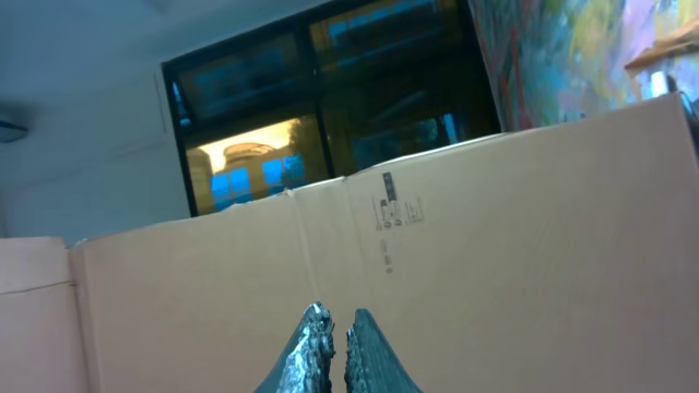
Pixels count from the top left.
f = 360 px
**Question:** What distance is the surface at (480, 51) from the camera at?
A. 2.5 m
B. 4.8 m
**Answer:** A.

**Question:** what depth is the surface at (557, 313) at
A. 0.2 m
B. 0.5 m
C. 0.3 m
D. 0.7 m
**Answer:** D.

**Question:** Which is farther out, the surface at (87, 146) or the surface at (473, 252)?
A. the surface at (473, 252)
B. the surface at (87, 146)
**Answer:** B.

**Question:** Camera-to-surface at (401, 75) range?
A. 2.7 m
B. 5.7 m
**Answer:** A.

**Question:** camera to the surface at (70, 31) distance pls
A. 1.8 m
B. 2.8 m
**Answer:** B.

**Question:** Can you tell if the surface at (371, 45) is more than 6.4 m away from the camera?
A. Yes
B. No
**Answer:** B.

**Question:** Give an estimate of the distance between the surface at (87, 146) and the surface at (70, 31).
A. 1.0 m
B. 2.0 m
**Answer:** A.

